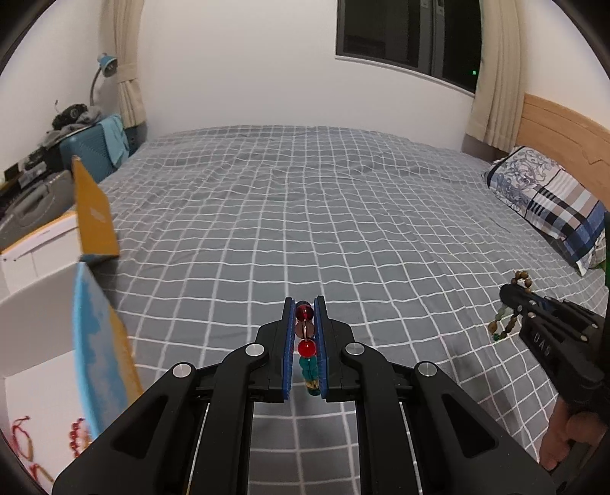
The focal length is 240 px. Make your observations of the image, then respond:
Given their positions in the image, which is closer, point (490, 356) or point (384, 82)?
point (490, 356)

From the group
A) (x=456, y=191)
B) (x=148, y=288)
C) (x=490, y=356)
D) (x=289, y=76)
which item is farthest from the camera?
(x=289, y=76)

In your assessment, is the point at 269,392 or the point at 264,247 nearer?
the point at 269,392

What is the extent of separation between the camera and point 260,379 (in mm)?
65

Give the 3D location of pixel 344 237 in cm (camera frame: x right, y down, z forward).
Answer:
(7.6, -2.5, 43.7)

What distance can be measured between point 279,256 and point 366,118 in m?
0.932

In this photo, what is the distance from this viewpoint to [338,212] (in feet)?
1.704

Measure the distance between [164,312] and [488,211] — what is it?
3.009ft

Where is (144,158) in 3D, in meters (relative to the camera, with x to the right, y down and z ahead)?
(-0.659, -0.378, 0.750)

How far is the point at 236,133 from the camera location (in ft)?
2.985

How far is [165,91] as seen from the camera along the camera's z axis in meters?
0.801

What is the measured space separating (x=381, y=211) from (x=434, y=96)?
2.921 ft

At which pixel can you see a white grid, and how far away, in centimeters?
[305,213], 51.0 centimeters

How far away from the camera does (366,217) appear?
1.662ft

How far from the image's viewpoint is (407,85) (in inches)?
33.26

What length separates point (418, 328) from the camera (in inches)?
10.61

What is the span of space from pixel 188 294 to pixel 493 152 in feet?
5.148

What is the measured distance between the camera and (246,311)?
0.280 metres
